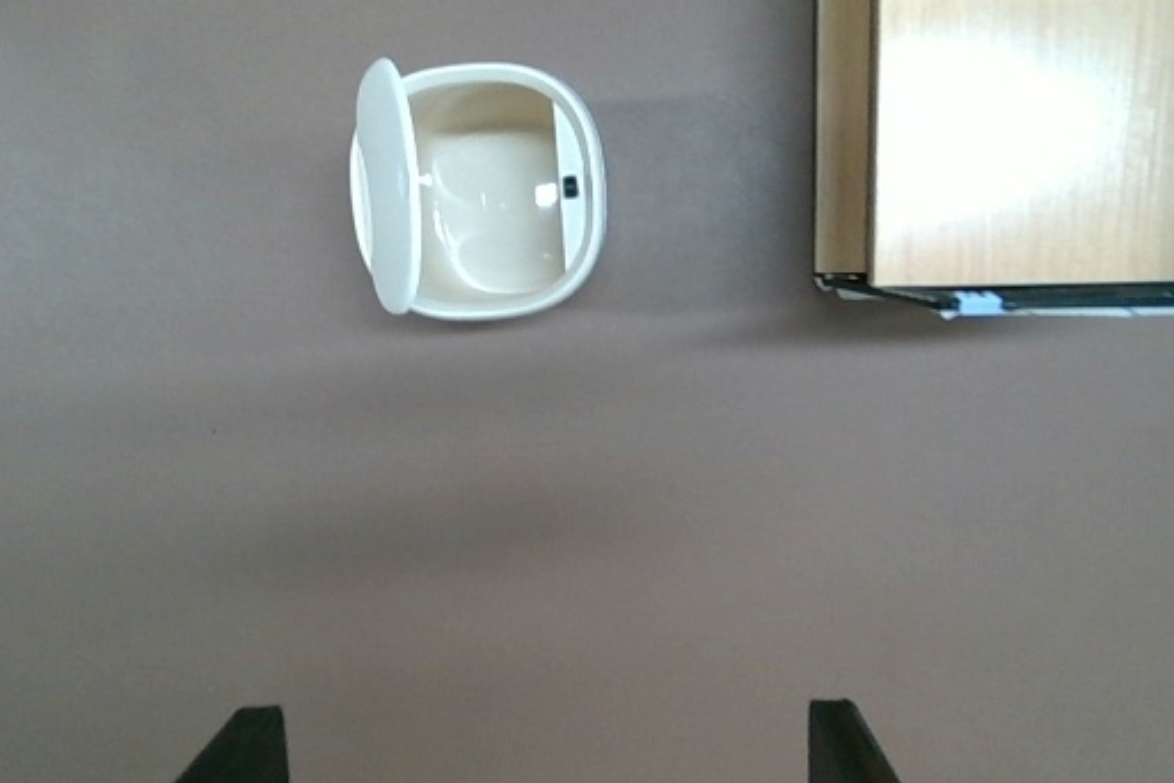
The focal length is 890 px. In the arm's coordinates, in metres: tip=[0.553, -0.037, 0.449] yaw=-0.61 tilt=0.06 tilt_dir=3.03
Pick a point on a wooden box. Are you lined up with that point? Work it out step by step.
Wooden box: at (1028, 62)
Spot straight below the gripper: (635, 364)
Offset right in the image ≈ 0.193 m
Offset up in the image ≈ 0.160 m
Image right, in the arm's axes = (cos(yaw), sin(yaw)) = (cos(-0.61), sin(-0.61)) = (0.820, -0.573)
Image up, in the arm's axes = (-sin(yaw), cos(yaw)) = (0.573, 0.820)
Move = offset right × image right + offset up × image up = 0.193 × (0.820, -0.573) + 0.160 × (0.573, 0.820) = (0.250, 0.021) m
New position = tip + move = (0.553, -0.037) + (0.250, 0.021) = (0.803, -0.016) m
Length of the move = √(0.250² + 0.021²) = 0.251 m
Lined up (within 0.02 m)? 0.251 ≥ 0.02, so no
